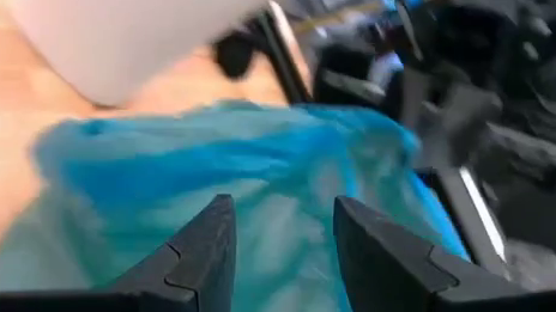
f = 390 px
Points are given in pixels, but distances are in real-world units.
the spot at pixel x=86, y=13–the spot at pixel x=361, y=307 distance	0.337 m
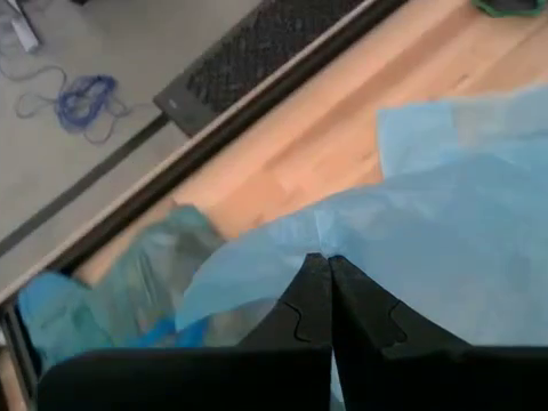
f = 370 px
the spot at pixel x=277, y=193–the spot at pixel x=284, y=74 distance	0.153 m
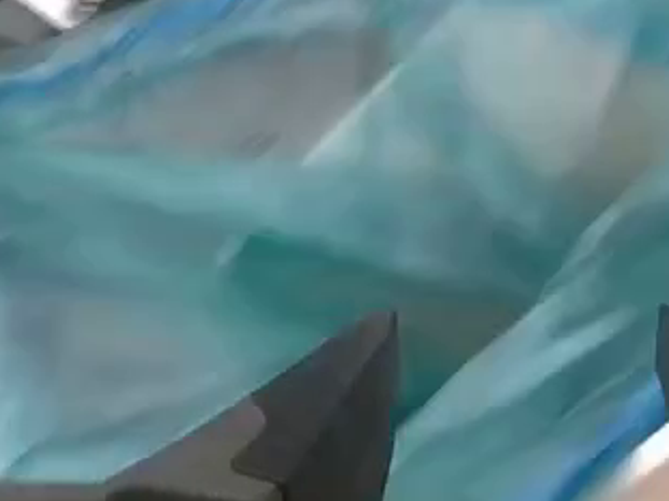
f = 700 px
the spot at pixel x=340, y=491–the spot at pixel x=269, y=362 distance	0.157 m
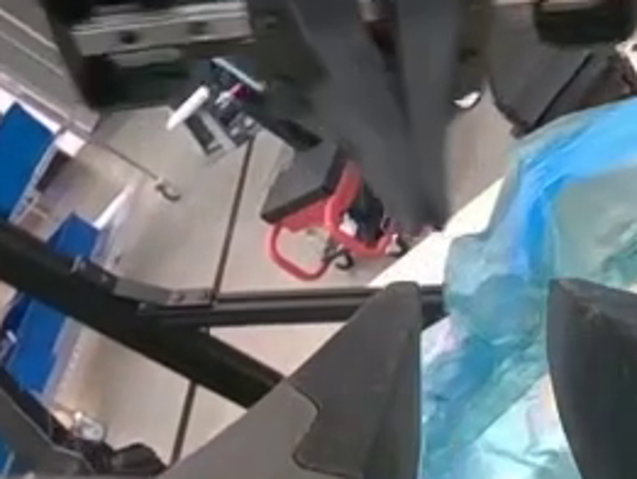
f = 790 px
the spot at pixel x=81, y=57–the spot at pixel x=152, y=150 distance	5.052 m
